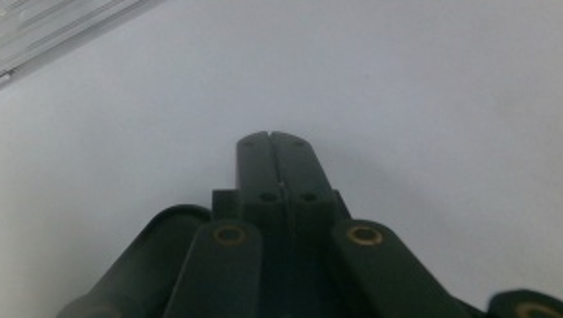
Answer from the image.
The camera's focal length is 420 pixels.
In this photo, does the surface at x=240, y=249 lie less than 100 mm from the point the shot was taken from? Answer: Yes.
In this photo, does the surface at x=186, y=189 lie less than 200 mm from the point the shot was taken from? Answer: Yes.
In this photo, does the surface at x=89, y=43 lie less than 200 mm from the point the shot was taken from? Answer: Yes.
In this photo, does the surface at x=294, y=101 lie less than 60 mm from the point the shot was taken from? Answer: No.
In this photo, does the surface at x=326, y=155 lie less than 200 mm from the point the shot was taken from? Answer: Yes.
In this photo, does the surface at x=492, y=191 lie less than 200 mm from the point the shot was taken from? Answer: Yes.
